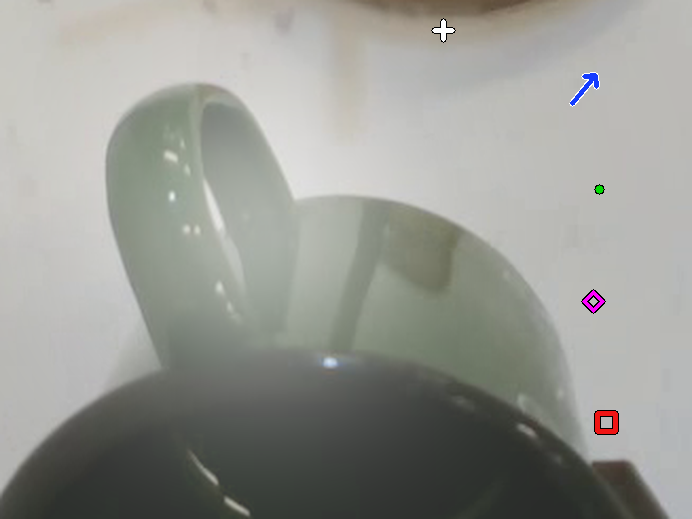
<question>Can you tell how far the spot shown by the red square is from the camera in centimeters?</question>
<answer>33.2 centimeters</answer>
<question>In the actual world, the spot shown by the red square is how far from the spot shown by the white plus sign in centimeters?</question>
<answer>13.5 centimeters</answer>
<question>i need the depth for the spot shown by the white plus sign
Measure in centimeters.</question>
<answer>39.6 centimeters</answer>
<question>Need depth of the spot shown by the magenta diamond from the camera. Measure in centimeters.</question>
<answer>34.7 centimeters</answer>
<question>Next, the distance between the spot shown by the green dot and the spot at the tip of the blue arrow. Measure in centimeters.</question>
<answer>3.7 centimeters</answer>
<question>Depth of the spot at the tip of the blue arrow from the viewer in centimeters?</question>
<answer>37.5 centimeters</answer>
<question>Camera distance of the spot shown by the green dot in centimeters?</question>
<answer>36.0 centimeters</answer>
